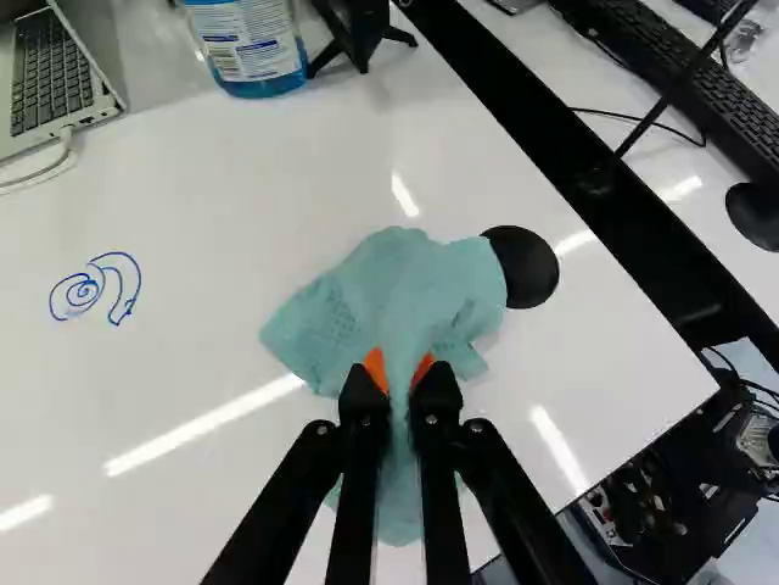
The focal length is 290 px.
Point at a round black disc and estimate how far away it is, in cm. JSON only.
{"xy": [525, 269], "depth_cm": 28.2}
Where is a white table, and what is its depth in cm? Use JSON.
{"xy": [230, 366], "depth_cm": 24.7}
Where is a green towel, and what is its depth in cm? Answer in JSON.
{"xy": [390, 287], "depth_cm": 19.0}
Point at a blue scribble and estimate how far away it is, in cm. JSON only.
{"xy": [83, 293], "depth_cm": 26.3}
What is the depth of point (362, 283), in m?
0.21
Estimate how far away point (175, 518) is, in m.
0.21
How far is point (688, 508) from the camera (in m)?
0.70
